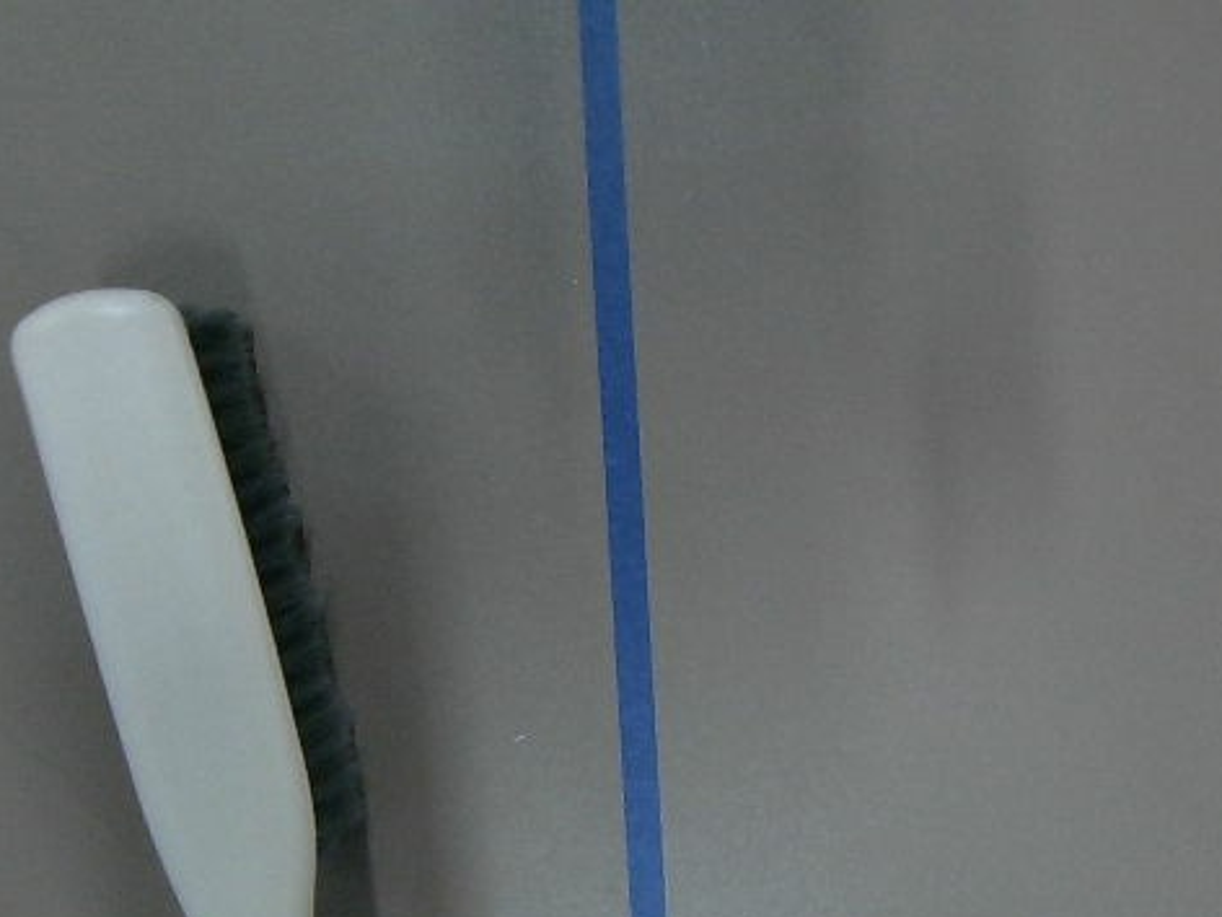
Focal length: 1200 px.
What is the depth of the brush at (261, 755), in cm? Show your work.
Actual span ≈ 5.6 cm
Edge pixels: (134, 789), (350, 732)
Apparent span = √((350 - 134)² + (789 - 732)²) = 223 px
Distance from the camera = focal length × actual span / apparent span = 1200 × 5.6 / 223 = 30.1 cm
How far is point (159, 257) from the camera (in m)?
0.312
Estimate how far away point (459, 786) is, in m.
0.330
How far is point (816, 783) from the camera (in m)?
0.337
